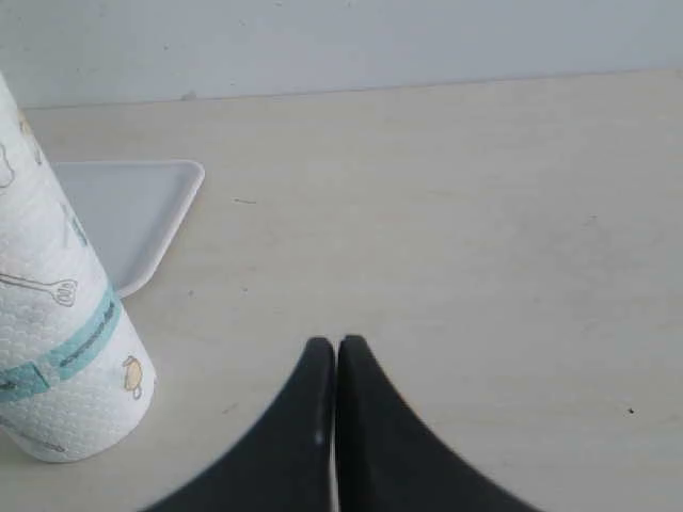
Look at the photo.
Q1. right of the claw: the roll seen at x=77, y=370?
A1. no

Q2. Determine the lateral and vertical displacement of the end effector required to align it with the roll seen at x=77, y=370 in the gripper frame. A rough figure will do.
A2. left: 12 cm, then down: 8 cm

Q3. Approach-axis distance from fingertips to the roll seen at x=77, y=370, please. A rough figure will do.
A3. ~12 cm

